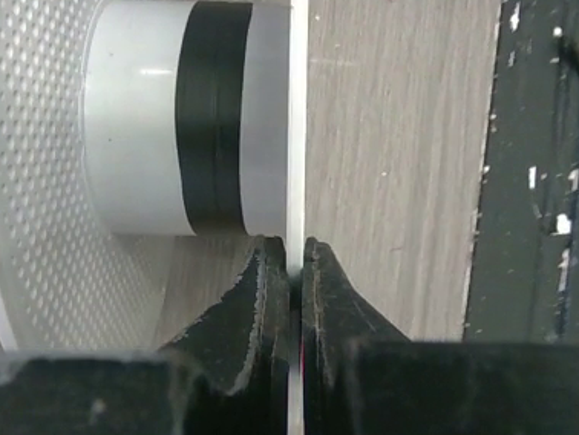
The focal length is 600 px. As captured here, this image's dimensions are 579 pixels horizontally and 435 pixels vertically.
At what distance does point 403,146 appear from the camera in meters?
0.33

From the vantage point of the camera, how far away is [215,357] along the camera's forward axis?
0.257 feet

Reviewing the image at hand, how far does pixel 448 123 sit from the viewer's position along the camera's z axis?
1.105 ft

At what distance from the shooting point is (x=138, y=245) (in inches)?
8.77

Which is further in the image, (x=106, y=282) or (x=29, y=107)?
(x=106, y=282)

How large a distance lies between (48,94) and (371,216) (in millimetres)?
214

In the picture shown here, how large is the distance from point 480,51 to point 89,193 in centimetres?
25.1

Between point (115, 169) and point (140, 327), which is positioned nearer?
point (115, 169)

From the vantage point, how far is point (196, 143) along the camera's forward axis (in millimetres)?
175

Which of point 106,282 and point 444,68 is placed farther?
point 444,68

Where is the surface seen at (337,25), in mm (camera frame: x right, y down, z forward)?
(27, -106, 324)

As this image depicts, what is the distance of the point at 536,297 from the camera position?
13.70 inches

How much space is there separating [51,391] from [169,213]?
15.7cm

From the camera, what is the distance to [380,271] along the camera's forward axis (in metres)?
0.33

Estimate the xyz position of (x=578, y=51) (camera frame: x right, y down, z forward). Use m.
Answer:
(0.167, -0.096, 0.337)

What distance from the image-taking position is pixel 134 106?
17.2cm

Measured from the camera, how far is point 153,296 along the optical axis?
9.52 inches

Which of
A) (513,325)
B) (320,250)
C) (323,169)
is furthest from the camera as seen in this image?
(513,325)

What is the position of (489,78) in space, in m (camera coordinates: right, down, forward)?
(0.116, -0.080, 0.340)

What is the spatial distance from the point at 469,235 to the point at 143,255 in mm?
193

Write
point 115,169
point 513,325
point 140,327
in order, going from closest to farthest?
point 115,169, point 140,327, point 513,325

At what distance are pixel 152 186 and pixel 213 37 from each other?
0.157 ft

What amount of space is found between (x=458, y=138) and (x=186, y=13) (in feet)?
0.66
